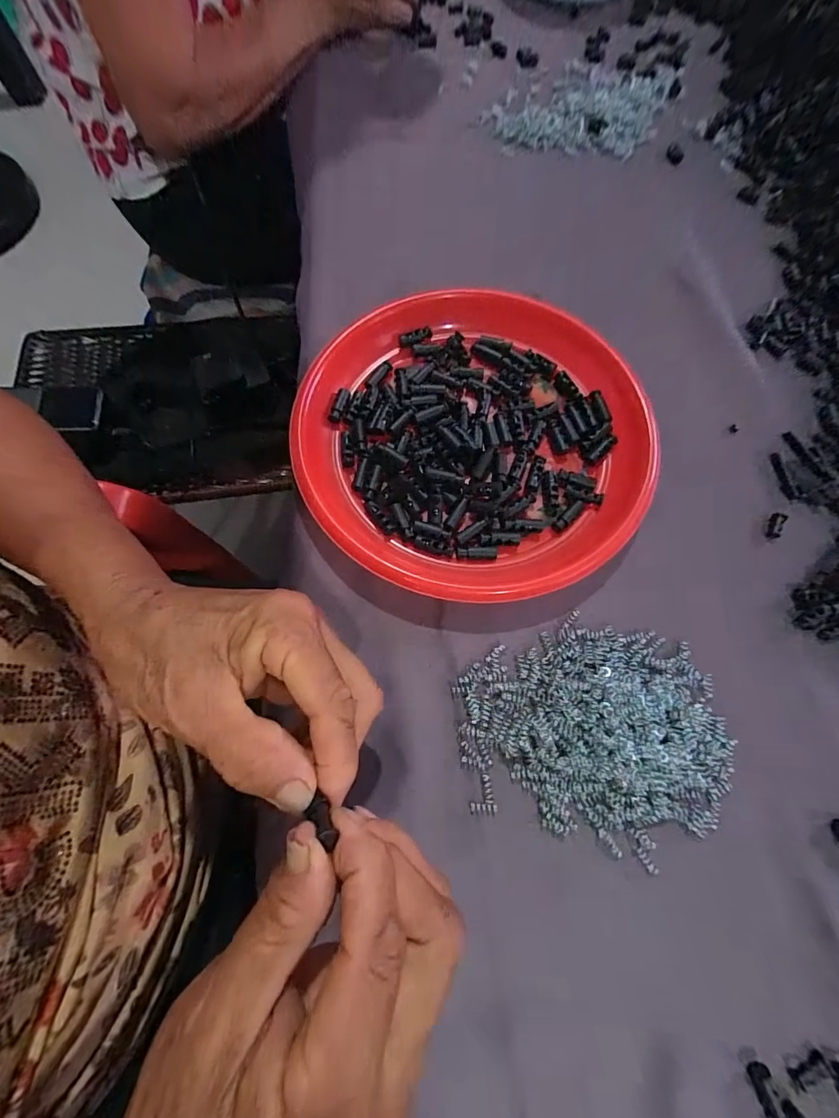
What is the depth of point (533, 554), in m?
0.269
